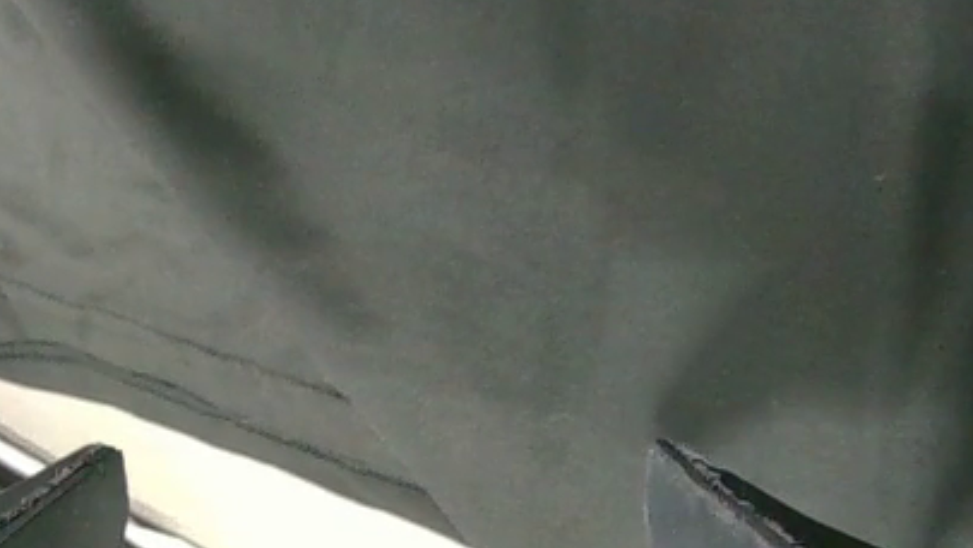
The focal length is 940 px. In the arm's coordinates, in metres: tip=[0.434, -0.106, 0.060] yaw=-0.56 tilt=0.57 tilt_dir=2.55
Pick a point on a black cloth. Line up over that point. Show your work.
Black cloth: at (445, 138)
Where the gripper would land: (491, 321)
Offset right in the image ≈ -0.010 m
Offset up in the image ≈ 0.036 m
Image right, in the arm's axes = (cos(yaw), sin(yaw)) = (cos(-0.56), sin(-0.56)) = (0.847, -0.531)
Image up, in the arm's axes = (-sin(yaw), cos(yaw)) = (0.531, 0.847)
Move = offset right × image right + offset up × image up = -0.010 × (0.847, -0.531) + 0.036 × (0.531, 0.847) = (0.011, 0.036) m
New position = tip + move = (0.434, -0.106) + (0.011, 0.036) = (0.445, -0.070) m
Distance to move = √(0.011² + 0.036²) = 0.038 m
Lined up already (within 0.02 m)? 0.038 ≥ 0.02, so no
